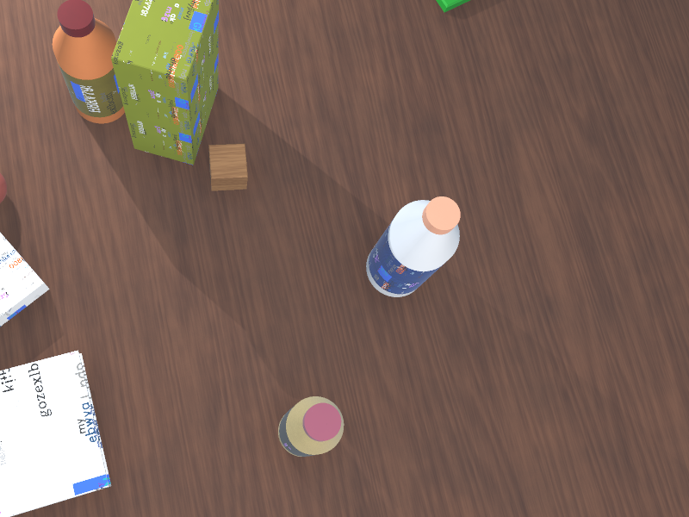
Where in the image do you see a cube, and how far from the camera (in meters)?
(227, 166), 0.786 meters

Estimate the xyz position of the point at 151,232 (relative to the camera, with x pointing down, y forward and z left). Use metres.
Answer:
(-0.027, 0.793, 0.199)

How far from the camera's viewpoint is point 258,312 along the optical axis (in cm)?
78.9

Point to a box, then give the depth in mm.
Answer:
[168, 74], 640 mm

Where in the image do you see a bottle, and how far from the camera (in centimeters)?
[311, 427], 61.5 centimeters

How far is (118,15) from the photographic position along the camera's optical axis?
852 millimetres

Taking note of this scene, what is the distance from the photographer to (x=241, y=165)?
0.789 metres

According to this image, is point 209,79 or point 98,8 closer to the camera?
point 209,79

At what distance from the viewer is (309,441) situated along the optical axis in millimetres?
637

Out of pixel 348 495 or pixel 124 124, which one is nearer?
pixel 348 495

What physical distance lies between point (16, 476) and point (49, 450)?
35 mm

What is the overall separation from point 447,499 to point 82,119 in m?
0.545

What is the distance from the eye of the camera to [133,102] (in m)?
0.705

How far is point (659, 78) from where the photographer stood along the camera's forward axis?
943mm

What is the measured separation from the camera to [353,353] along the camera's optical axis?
0.793m

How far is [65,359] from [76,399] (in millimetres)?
39

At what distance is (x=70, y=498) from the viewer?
70.9 cm

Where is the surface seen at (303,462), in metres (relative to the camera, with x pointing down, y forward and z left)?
(0.200, 0.757, 0.040)

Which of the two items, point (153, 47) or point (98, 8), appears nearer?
point (153, 47)

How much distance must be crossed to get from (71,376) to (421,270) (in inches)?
13.53
